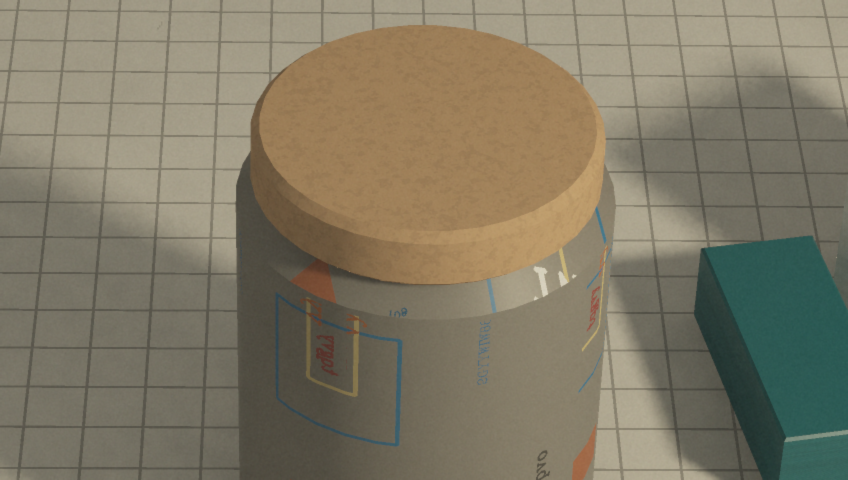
Need depth of the jar located at (422, 264) from the camera. Answer in inches. Tell me briefly.
=> Close to 26.5 inches.
Is distance camera to the surface at (325, 161) smaller than 20 inches? Yes or no?
=> No
Is the surface at (358, 390) farther from the camera than the surface at (719, 279)? Yes or no?
=> No
